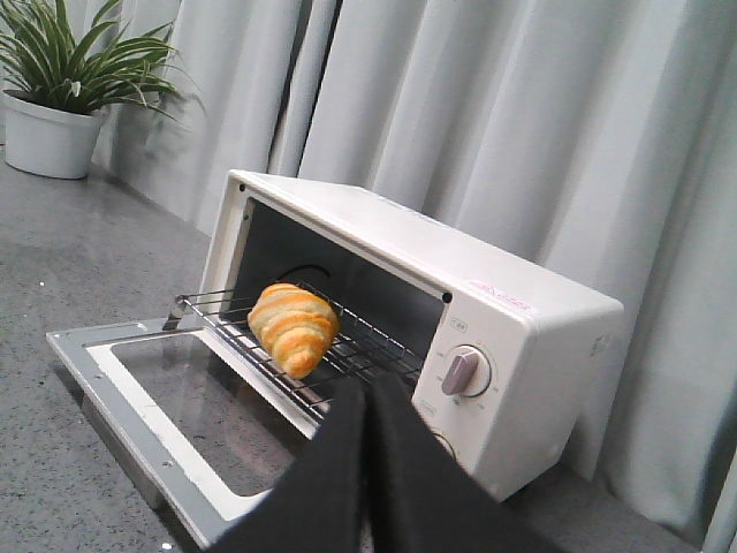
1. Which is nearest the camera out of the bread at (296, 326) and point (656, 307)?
the bread at (296, 326)
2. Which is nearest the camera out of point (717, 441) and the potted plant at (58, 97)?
point (717, 441)
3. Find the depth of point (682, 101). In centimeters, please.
58.0 centimeters
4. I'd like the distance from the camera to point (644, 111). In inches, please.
23.0 inches
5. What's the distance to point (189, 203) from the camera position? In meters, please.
1.088 meters
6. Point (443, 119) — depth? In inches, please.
29.9 inches
